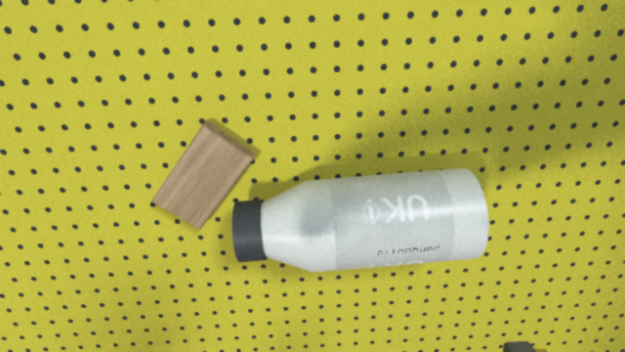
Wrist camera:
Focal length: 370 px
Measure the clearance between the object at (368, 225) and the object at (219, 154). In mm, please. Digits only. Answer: 7
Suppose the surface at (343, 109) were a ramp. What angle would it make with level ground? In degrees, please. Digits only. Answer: 0
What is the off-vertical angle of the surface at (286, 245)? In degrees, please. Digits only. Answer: 67
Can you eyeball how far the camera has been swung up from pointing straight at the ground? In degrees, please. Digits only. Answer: 24
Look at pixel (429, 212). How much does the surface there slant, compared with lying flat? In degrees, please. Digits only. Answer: 35
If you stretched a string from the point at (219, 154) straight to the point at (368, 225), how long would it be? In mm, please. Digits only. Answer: 79
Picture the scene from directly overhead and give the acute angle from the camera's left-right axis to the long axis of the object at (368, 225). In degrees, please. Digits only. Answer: 4
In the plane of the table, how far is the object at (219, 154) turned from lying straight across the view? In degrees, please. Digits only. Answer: 52
